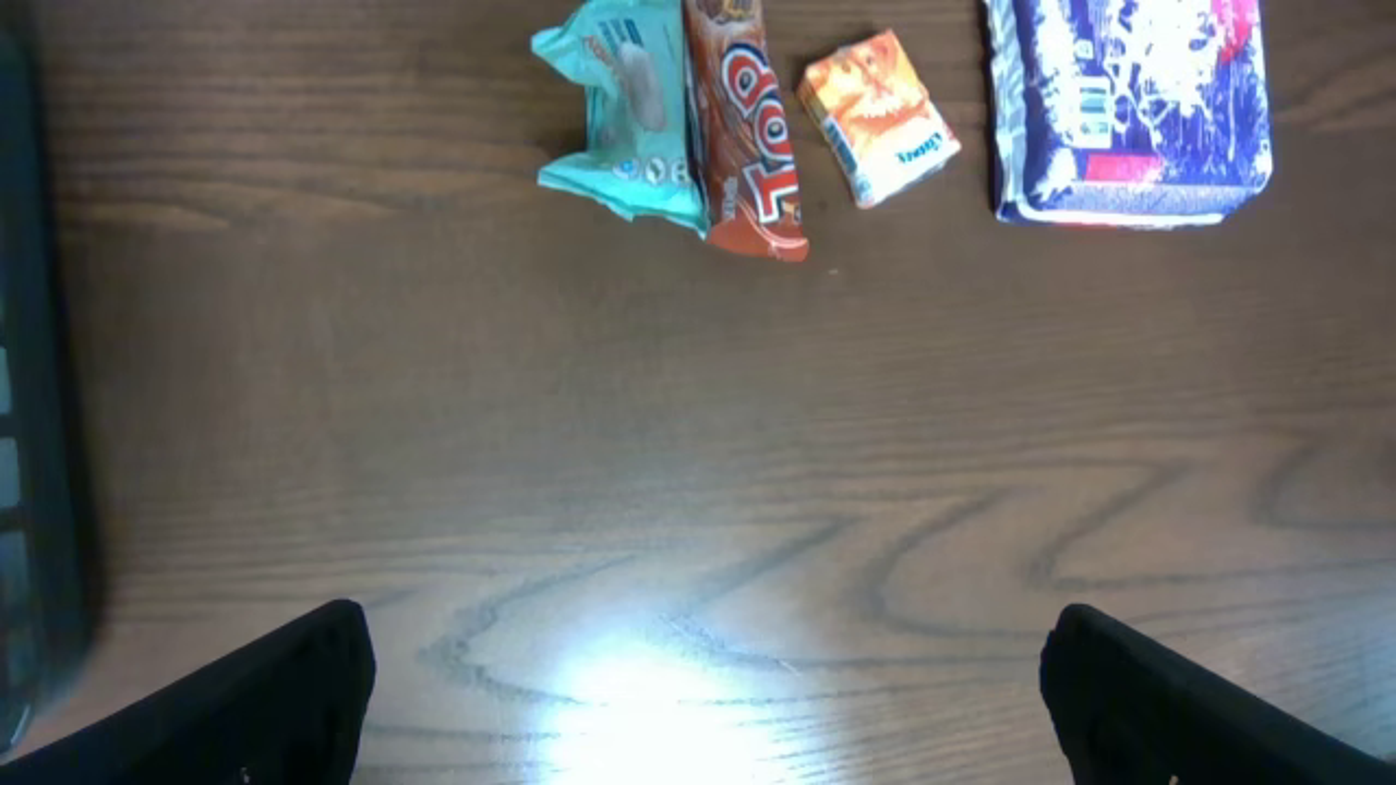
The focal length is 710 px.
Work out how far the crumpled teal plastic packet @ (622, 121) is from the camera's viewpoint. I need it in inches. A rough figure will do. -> 13 inches
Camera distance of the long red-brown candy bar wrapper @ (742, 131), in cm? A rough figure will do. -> 33 centimetres
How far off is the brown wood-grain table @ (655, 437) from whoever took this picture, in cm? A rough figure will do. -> 35 centimetres
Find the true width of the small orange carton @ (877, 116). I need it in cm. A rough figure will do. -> 5 centimetres
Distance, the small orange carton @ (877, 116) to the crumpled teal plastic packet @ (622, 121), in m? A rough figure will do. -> 0.12 metres
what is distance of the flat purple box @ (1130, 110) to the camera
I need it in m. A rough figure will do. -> 0.33 metres
